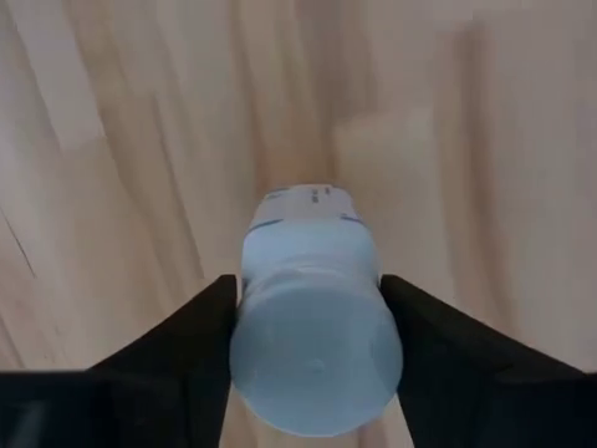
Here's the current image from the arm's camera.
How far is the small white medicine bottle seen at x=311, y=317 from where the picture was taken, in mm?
79 mm
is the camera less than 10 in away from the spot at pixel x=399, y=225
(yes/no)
yes
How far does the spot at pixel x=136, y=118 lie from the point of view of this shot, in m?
0.171 m
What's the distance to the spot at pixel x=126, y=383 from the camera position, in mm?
40 mm
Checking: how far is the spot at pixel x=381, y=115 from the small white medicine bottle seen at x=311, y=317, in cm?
11.5 cm
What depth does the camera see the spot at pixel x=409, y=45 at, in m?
0.162 m
